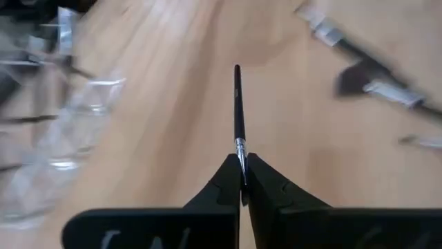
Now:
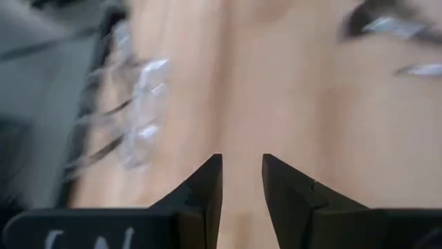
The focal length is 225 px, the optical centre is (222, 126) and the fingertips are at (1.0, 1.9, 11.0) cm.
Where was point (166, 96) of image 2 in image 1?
[104, 127]
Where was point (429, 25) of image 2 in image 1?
[427, 97]
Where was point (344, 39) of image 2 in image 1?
[338, 96]
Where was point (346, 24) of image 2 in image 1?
[340, 81]
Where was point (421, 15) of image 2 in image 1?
[417, 86]
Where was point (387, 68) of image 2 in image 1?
[387, 136]
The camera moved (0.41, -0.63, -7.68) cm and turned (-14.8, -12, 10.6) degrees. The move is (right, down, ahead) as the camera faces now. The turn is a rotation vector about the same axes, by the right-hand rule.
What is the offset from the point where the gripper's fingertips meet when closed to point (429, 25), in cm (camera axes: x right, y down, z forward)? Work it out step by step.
In image 1: (427, 97)
Lens distortion: small
With the camera's turn undone = (427, 97) rotated by (14.8, 12, -10.6) degrees = (550, -44)
Shift in x = 550 - 429 = 121 px
Pixels from centre = 550 - 222 = 328 px
Depth = (focal length * move right - pixels from centre * move ahead) / shift = (225 * 0.41 - 328 * (-7.68)) / 121 = (92.25 - (-2519.04)) / 121 = 2611.29 / 121 = 21.6 cm
Right of the camera ~ 20.1 cm
Down from the camera ~ -9.8 cm
From the fingertips = (right, down, depth) - fingertips = (20.1, -9.8, 21.6) - (1.0, 1.9, 11.0) = (19.1, -11.7, 10.6) cm
Between the fingers? no
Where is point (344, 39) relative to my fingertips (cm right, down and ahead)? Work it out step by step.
In image 1: (338, 96)
Lens distortion: small
With the camera's turn undone = (338, 96) rotated by (14.8, 12, -10.6) degrees = (405, -9)
Shift in x = 405 - 344 = 61 px
Pixels from centre = 405 - 222 = 183 px
Depth = (focal length * move right - pixels from centre * move ahead) / shift = (225 * 0.41 - 183 * (-7.68)) / 61 = (92.25 - (-1405.44)) / 61 = 1497.69 / 61 = 24.6 cm
Right of the camera ~ 13.5 cm
Down from the camera ~ -9.7 cm
From the fingertips = (right, down, depth) - fingertips = (13.5, -9.7, 24.6) - (1.0, 1.9, 11.0) = (12.5, -11.6, 13.6) cm
Between the fingers? no
